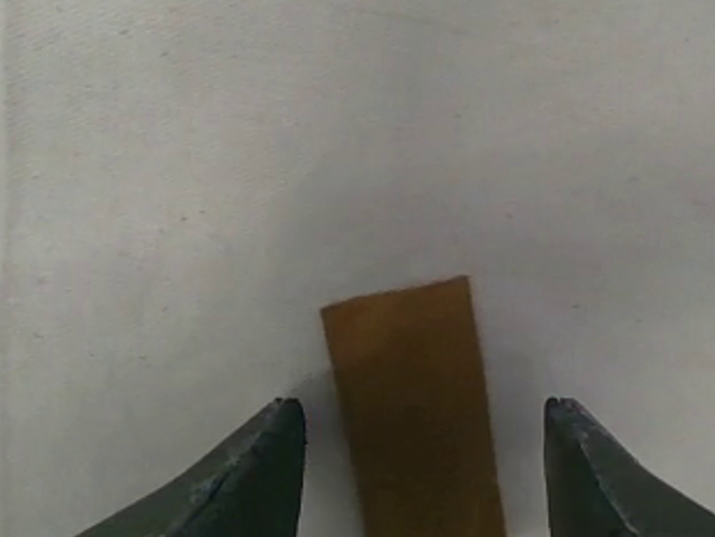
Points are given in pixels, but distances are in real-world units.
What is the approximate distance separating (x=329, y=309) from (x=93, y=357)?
38 mm

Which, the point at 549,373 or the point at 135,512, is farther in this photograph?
the point at 549,373

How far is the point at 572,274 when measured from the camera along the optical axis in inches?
5.84

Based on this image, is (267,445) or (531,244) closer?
(267,445)

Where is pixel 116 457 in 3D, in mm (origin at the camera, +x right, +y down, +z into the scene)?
(-39, 31, 156)

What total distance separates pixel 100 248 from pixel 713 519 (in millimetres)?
98

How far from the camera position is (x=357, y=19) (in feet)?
0.44

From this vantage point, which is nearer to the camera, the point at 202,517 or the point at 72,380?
the point at 202,517

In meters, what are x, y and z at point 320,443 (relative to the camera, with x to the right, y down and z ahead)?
(-0.006, 0.030, 0.157)

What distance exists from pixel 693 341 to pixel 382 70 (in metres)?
0.07

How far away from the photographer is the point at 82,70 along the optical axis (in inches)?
5.39

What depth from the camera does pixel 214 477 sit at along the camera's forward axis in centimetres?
11.1

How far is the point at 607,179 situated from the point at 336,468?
6.8 cm

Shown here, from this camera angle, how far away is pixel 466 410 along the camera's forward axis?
155 mm

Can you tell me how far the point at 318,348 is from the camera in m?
0.15

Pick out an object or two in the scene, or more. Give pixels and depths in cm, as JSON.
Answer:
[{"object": "upright brown tape strip", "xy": [415, 433], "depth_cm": 15.6}]

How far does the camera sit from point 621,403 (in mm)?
156

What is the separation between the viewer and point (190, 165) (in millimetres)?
141
